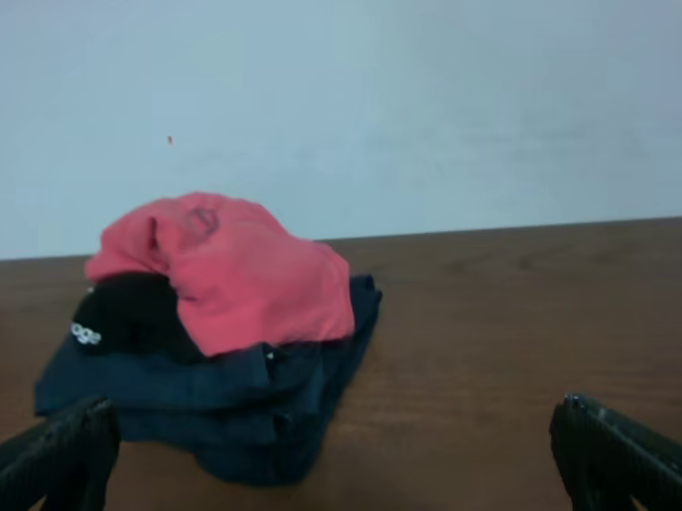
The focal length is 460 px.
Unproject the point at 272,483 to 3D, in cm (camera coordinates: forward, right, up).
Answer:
(34.8, -5.2, -17.3)

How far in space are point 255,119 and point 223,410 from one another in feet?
1.280

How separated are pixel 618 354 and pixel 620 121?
0.341 m

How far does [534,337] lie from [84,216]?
621 mm

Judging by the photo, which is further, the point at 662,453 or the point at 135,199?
the point at 135,199

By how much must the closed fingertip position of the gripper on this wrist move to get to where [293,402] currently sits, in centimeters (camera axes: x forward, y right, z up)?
(27.4, -3.7, -8.4)

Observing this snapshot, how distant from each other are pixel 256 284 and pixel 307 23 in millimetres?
344

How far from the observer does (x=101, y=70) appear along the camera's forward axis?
565mm

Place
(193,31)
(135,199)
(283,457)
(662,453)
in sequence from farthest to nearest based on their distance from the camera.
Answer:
(135,199), (193,31), (283,457), (662,453)

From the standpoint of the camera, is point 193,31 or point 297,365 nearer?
point 297,365

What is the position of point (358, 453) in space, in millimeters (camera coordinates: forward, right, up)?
(377, 14, -162)

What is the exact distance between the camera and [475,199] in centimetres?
67.3

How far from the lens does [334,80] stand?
58.3 centimetres

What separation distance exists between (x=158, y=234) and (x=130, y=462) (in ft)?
0.630

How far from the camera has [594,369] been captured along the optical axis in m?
0.444

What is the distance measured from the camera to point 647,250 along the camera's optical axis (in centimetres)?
62.4

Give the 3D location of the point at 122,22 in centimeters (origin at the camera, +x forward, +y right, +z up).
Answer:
(54.2, -25.9, 27.8)

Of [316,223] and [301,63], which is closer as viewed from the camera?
[301,63]

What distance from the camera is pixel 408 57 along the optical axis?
0.574 meters

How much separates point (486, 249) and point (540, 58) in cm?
25.4

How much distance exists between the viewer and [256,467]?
0.345 m

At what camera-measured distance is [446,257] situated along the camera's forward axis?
2.085 ft

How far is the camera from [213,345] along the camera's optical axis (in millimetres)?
366

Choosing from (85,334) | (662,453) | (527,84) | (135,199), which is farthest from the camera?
(135,199)

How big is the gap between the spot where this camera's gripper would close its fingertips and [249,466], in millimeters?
289

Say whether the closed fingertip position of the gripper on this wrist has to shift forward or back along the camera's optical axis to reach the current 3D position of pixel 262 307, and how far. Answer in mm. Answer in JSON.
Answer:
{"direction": "forward", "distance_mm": 287}

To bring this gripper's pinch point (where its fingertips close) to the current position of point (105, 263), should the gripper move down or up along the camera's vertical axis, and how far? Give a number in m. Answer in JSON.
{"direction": "up", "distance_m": 0.026}
